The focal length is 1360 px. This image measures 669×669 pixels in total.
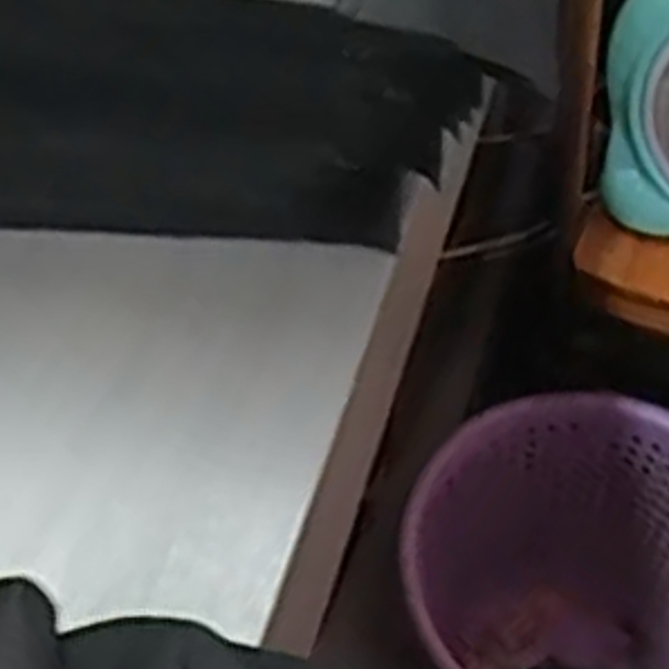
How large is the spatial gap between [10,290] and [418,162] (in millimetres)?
179

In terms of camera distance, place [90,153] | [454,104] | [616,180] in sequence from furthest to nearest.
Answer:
[616,180], [90,153], [454,104]

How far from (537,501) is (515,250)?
236 millimetres

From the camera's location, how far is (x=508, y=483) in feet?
3.732

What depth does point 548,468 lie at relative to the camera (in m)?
1.115

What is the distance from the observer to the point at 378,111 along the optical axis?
0.476m

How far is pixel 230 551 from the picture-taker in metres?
0.495

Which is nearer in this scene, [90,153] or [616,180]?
[90,153]

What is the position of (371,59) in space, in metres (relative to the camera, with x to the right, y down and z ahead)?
(0.012, -0.092, 0.451)

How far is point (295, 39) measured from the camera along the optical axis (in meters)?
0.450

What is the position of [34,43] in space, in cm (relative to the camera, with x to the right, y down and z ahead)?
(-10.5, -10.2, 47.3)

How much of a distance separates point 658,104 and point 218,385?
0.474 meters

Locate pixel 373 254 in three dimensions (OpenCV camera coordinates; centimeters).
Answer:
(1.6, -3.3, 56.1)

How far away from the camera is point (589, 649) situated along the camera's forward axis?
1200 mm

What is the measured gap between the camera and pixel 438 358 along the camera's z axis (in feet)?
3.732

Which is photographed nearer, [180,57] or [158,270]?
[180,57]

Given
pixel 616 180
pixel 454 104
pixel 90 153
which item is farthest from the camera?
pixel 616 180

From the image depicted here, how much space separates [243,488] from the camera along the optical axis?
50.8 cm

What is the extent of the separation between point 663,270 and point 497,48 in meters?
0.531

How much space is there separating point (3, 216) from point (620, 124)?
0.485 meters

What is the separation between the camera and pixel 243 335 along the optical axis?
541 millimetres

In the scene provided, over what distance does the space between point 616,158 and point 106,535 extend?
0.545 metres
